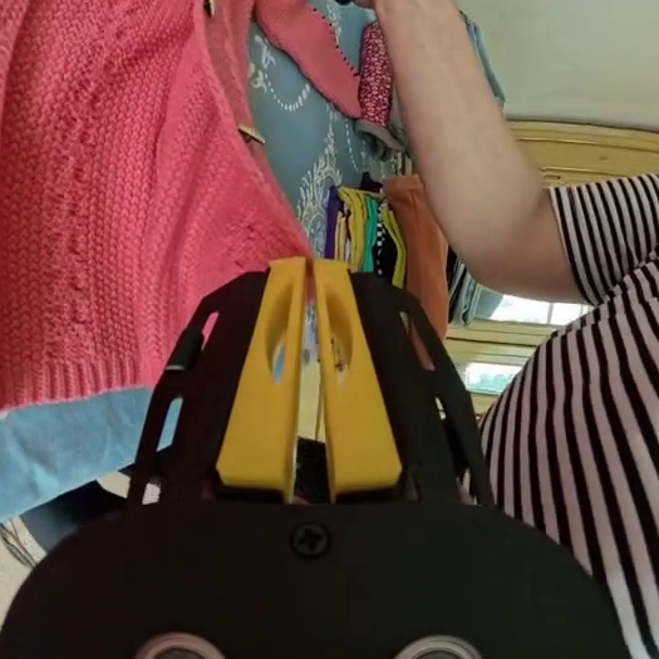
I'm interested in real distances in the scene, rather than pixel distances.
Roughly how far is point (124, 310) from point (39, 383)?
0.090 meters

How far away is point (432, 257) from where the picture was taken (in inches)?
24.03

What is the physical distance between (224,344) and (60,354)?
0.199 m

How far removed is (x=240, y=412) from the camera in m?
0.076

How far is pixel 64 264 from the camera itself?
19.8cm

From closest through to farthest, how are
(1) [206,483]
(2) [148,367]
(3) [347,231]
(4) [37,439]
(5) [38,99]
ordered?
(1) [206,483], (5) [38,99], (4) [37,439], (2) [148,367], (3) [347,231]

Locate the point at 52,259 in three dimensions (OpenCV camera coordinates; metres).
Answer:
(-0.186, -0.041, 0.188)

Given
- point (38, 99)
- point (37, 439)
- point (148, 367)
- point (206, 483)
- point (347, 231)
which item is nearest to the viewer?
point (206, 483)

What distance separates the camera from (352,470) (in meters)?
0.069

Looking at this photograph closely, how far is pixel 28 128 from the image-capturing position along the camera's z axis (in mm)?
142

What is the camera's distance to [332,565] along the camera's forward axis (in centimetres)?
5.0

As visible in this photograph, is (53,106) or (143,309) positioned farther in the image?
(143,309)

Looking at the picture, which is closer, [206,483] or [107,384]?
[206,483]

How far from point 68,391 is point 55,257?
0.095 metres

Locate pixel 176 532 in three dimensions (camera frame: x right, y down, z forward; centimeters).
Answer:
(-2.5, 3.5, 5.1)

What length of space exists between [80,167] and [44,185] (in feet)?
0.104

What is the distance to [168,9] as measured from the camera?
7.57 inches

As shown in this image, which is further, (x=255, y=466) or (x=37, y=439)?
(x=37, y=439)

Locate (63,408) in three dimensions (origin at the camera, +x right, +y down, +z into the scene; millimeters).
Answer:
(-192, 65, 212)

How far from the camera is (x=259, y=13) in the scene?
0.314 meters

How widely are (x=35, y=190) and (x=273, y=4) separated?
0.379 meters

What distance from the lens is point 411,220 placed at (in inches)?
23.25
